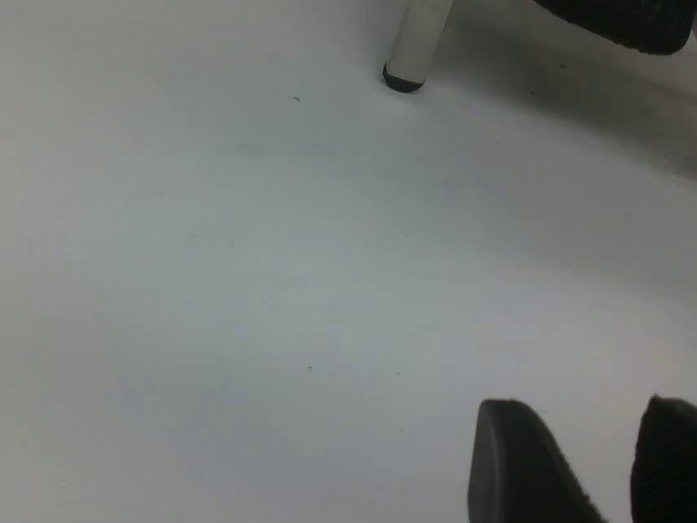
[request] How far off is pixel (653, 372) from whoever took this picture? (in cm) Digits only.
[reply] 30.0
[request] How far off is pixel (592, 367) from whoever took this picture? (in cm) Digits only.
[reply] 29.2
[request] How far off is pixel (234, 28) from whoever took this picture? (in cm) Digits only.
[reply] 38.6
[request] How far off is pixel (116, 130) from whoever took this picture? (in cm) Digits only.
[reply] 30.8
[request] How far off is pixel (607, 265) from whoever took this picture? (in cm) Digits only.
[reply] 33.7
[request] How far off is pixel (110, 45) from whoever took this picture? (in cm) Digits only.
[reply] 34.7
